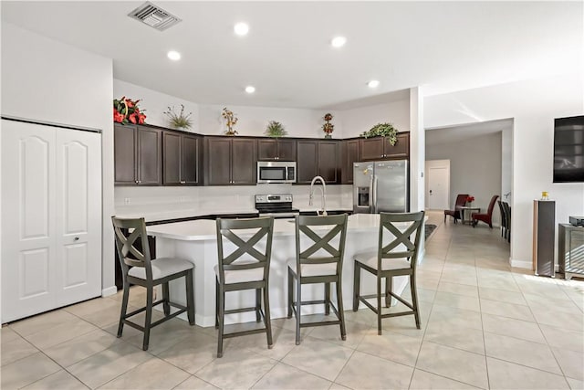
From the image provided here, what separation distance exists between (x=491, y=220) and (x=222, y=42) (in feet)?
28.1

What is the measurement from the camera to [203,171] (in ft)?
17.7

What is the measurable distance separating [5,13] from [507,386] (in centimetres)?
495

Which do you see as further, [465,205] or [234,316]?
[465,205]

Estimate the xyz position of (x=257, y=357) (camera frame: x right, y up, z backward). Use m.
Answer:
(-0.26, -1.24, -2.23)

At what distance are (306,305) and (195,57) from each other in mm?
3145

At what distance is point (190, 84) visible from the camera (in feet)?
14.9

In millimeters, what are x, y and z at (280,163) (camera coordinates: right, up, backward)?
(-219, 594, -5621)

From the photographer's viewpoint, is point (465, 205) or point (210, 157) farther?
point (465, 205)

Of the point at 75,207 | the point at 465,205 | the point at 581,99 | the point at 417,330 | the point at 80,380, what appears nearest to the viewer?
the point at 80,380

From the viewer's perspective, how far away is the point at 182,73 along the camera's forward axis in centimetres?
409

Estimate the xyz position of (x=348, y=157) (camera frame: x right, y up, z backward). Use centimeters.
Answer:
(111, 74, -580)

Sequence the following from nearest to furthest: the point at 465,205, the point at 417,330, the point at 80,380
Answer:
the point at 80,380, the point at 417,330, the point at 465,205

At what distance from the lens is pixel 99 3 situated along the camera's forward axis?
250 cm

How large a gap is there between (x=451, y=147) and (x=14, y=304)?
39.9ft

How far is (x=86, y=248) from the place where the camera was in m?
3.39

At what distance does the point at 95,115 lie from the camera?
345cm

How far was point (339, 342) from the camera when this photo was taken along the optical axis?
245cm

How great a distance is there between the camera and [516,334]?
2549 mm

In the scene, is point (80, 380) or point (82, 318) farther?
point (82, 318)

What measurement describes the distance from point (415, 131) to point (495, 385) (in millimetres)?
3776

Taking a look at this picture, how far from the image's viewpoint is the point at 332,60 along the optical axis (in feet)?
12.0

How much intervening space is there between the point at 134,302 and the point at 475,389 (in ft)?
10.8
